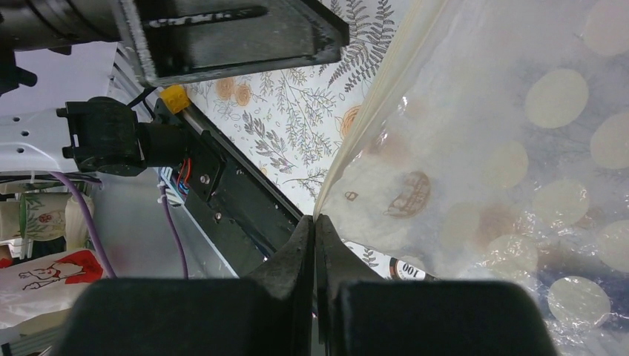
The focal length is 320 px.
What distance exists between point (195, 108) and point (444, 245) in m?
0.40

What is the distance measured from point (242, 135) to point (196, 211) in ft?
0.48

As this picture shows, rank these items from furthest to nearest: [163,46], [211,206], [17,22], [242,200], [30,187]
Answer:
1. [30,187]
2. [211,206]
3. [242,200]
4. [17,22]
5. [163,46]

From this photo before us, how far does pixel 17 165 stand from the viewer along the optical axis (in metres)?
0.34

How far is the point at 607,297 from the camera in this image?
0.20m

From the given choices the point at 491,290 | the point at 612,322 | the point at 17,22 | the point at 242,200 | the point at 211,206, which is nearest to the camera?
the point at 491,290

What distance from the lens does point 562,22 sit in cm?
21.1

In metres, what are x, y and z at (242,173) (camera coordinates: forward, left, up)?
(0.411, 0.096, 0.010)

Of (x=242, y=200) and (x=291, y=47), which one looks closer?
(x=291, y=47)

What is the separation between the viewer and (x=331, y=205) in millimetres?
327

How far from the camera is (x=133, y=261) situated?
24.36 inches

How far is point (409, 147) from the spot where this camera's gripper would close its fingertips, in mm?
159

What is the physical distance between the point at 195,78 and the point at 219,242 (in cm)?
34.0

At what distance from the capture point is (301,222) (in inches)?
5.30

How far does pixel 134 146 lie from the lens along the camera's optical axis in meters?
0.39

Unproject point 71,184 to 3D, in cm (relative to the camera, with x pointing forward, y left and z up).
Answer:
(35.7, 27.7, -0.3)

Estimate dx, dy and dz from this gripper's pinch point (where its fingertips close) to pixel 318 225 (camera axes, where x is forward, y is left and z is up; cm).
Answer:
(-1.9, -0.1, 0.0)

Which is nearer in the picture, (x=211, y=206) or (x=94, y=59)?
(x=211, y=206)

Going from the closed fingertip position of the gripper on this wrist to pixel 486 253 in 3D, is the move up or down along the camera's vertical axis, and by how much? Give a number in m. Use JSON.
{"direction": "down", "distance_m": 0.037}

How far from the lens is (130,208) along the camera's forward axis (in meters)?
0.61

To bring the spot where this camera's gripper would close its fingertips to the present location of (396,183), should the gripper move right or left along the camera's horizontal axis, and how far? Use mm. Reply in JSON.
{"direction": "right", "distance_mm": 71}

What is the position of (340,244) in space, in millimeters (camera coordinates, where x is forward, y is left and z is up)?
(108, -8, -21)

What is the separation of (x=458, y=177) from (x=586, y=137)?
3.27 inches

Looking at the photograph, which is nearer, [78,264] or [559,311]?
[559,311]

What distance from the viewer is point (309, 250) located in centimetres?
10.7

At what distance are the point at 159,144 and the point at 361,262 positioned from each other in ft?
1.36

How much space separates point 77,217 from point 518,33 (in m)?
0.82
